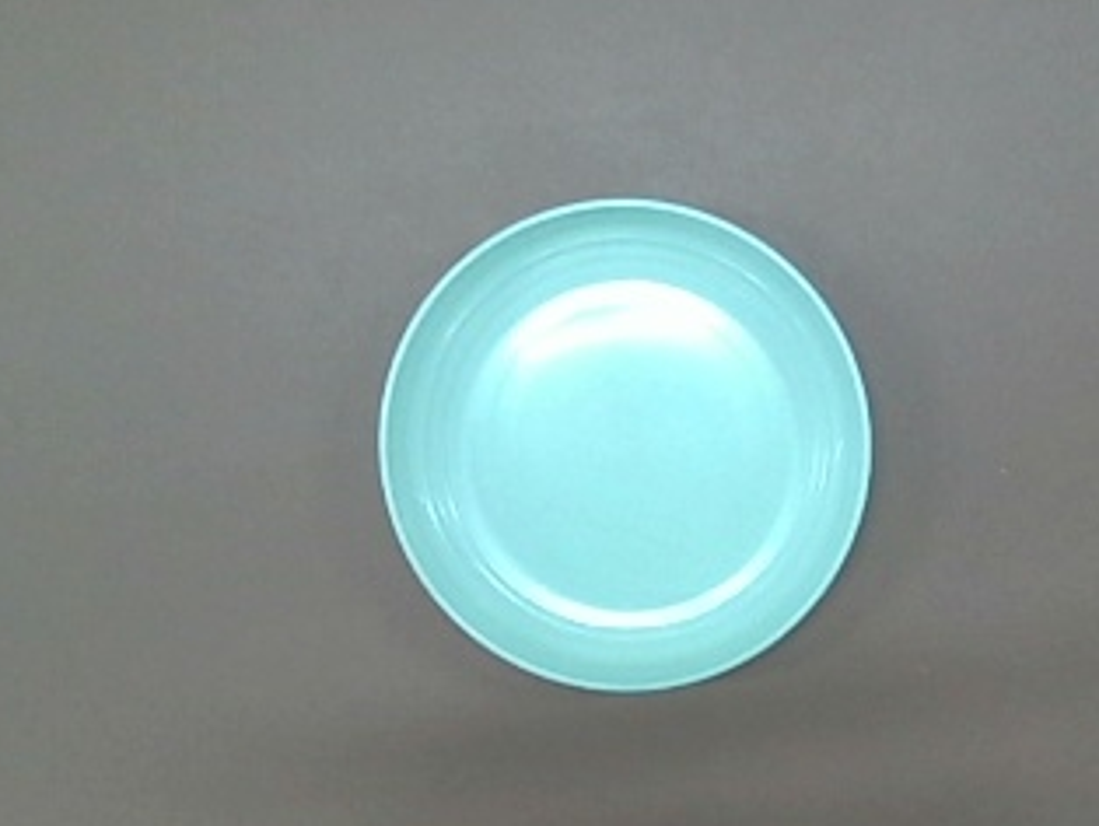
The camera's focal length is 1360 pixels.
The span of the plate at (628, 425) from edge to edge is 8 inches.
